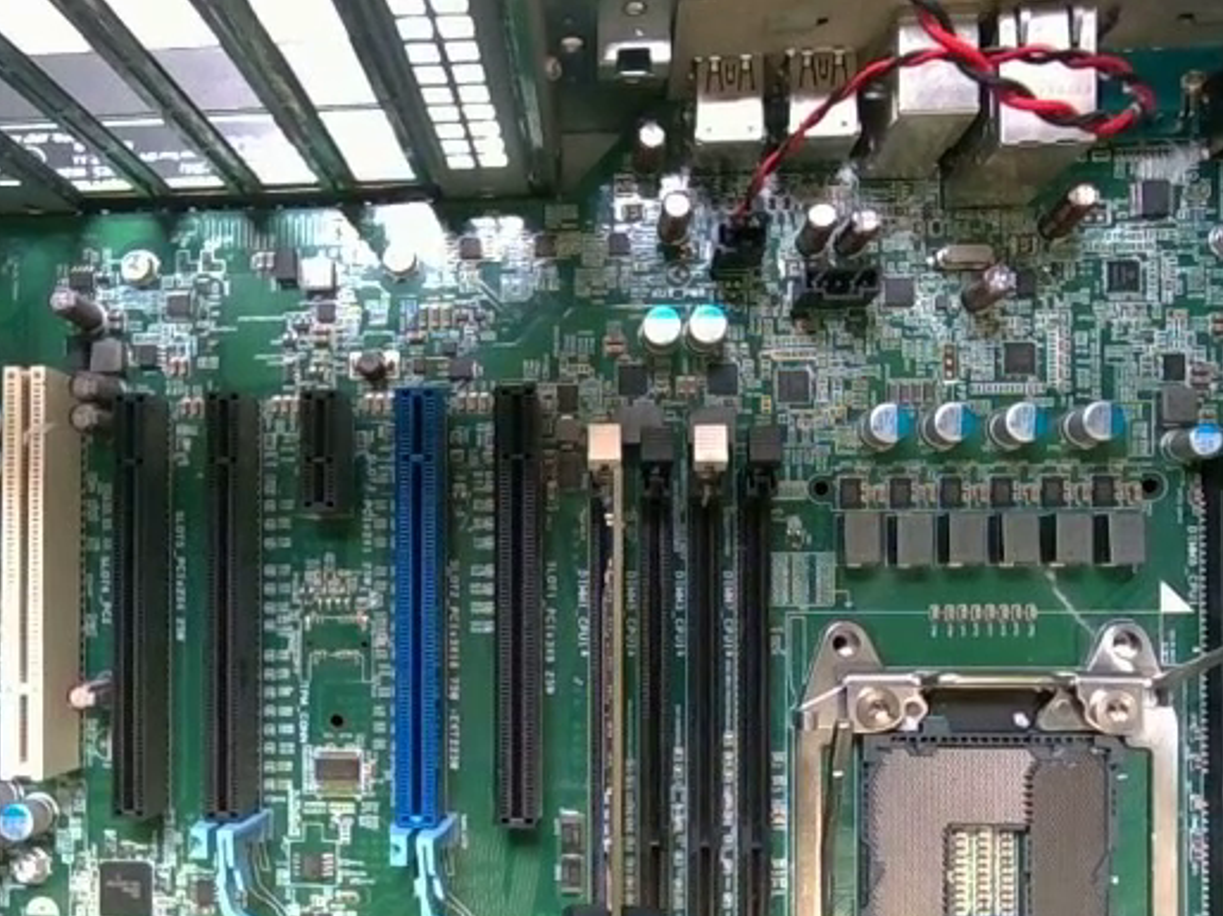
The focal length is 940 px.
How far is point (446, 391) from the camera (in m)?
0.20
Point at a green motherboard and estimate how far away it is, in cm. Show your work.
Location: (681, 519)
Endpoints: (81, 642), (1201, 637)
Span in pixels = √((1201 − 81)² + (642 − 637)²) = 1120 px
Real span ≈ 23.7 cm
Distance = focal length × real span ÷ span in pixels = 940 × 23.7 ÷ 1120 = 19.9 cm
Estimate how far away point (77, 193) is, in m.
0.20
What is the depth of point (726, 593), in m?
0.20
